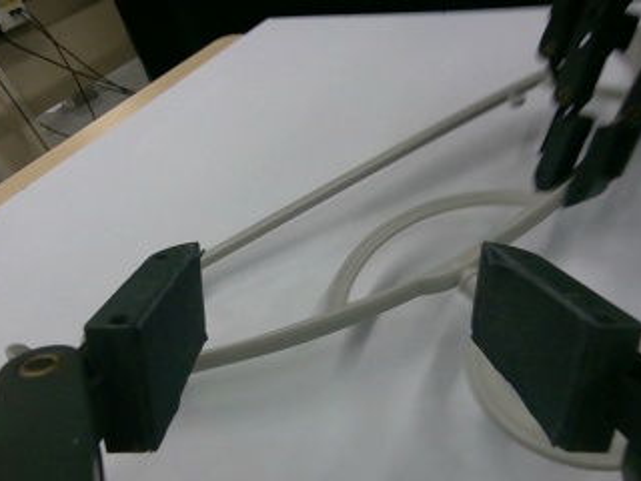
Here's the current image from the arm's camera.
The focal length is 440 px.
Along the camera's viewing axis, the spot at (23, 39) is 51.1 in out.
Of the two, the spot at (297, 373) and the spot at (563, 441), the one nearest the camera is the spot at (563, 441).
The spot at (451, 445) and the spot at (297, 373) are 2.8 in apart.
